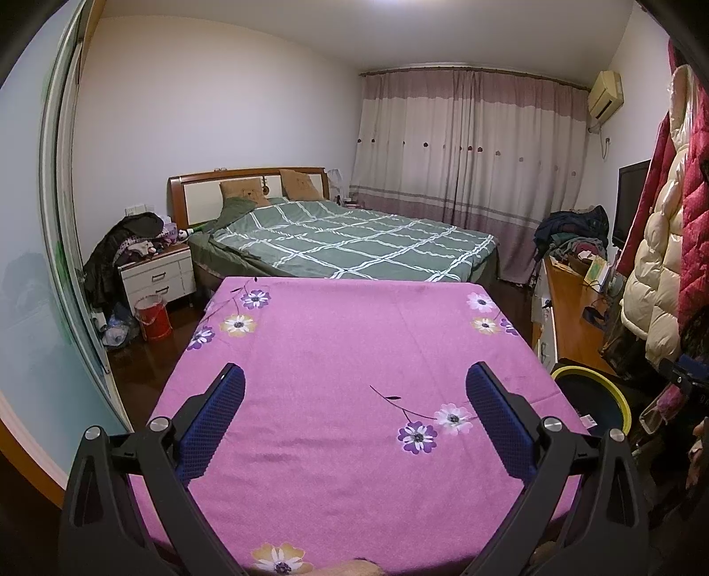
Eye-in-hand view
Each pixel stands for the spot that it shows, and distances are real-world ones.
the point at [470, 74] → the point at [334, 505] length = 379 cm
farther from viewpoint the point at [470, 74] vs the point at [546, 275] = the point at [470, 74]
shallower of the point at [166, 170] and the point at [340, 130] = the point at [166, 170]
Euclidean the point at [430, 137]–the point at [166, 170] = 292 cm
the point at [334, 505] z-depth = 20 cm
